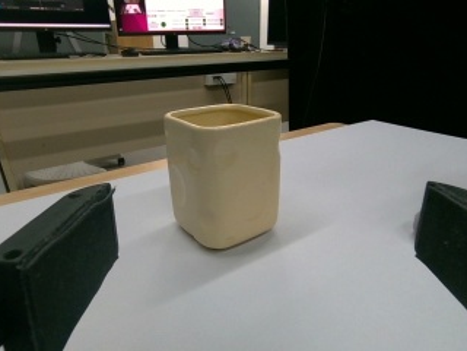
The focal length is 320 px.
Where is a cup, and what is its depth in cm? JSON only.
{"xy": [222, 136], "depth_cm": 23.0}
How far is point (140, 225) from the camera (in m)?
0.32
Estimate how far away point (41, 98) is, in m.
1.24
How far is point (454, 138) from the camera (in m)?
0.57
